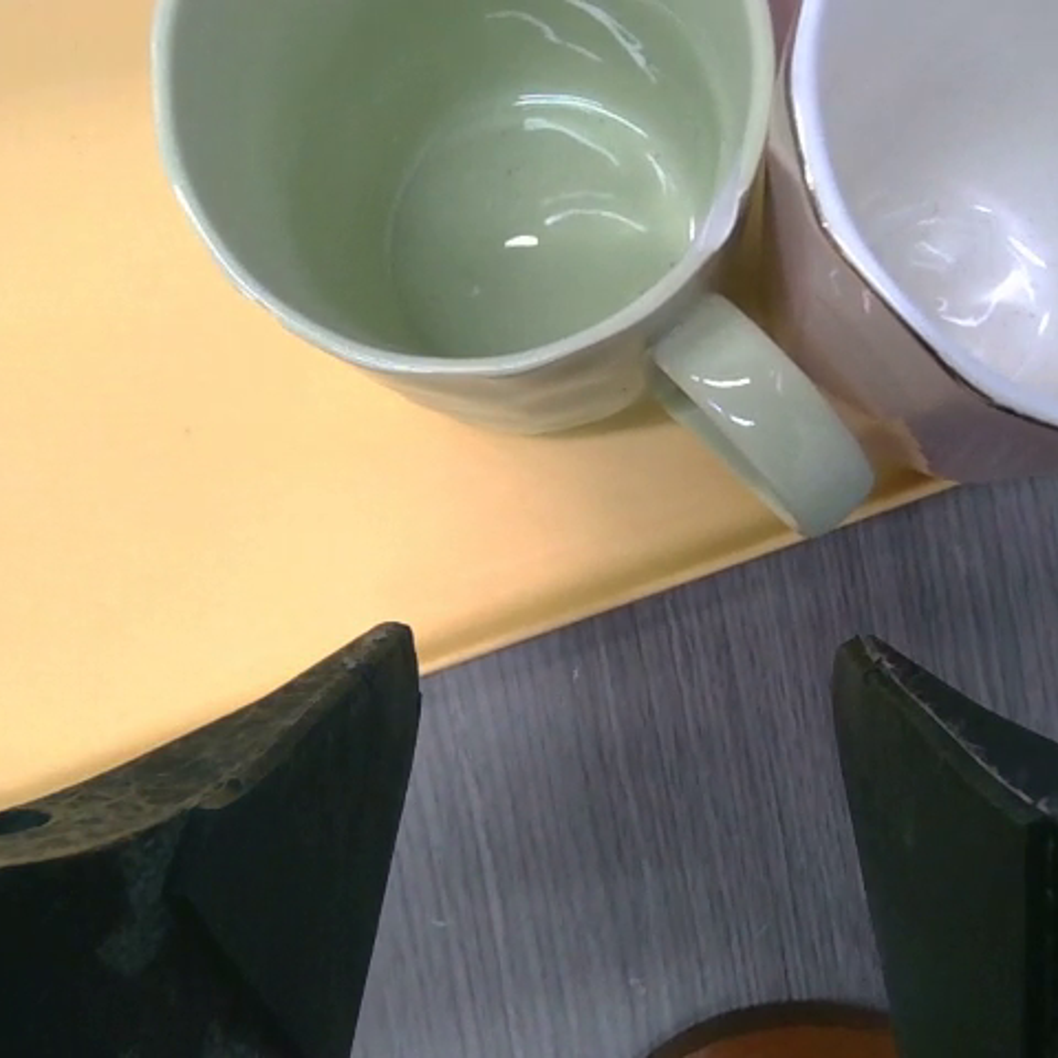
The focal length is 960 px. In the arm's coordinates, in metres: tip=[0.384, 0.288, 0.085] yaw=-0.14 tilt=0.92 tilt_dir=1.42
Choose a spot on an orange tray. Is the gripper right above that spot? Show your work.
Orange tray: pixel (84, 505)
Spot straight below the gripper: (623, 633)
Gap right in the picture ≈ -0.127 m
Gap up in the picture ≈ 0.030 m
Picture right, in the arm's axes = (cos(yaw), sin(yaw)) = (cos(-0.14), sin(-0.14)) = (0.990, -0.140)
Picture up, in the arm's axes = (-sin(yaw), cos(yaw)) = (0.140, 0.990)
Move = gap right × picture right + gap up × picture up = -0.127 × (0.990, -0.140) + 0.030 × (0.140, 0.990) = (-0.122, 0.047) m
New position = tip + move = (0.384, 0.288) + (-0.122, 0.047) = (0.262, 0.335) m
Distance to move = √((-0.122)² + 0.047²) = 0.131 m
Lined up (within 0.02 m)? 0.131 ≥ 0.02, so no
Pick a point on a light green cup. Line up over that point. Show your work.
Light green cup: pixel (461, 166)
Spot straight below the gripper: (623, 633)
Gap right in the picture ≈ -0.037 m
Gap up in the picture ≈ 0.107 m
Picture right, in the arm's axes = (cos(yaw), sin(yaw)) = (cos(-0.14), sin(-0.14)) = (0.990, -0.140)
Picture up, in the arm's axes = (-sin(yaw), cos(yaw)) = (0.140, 0.990)
Move = gap right × picture right + gap up × picture up = -0.037 × (0.990, -0.140) + 0.107 × (0.140, 0.990) = (-0.022, 0.111) m
New position = tip + move = (0.384, 0.288) + (-0.022, 0.111) = (0.362, 0.399) m
Distance to move = √((-0.022)² + 0.111²) = 0.113 m
Lined up before moving (within 0.02 m)? 0.113 ≥ 0.02, so no
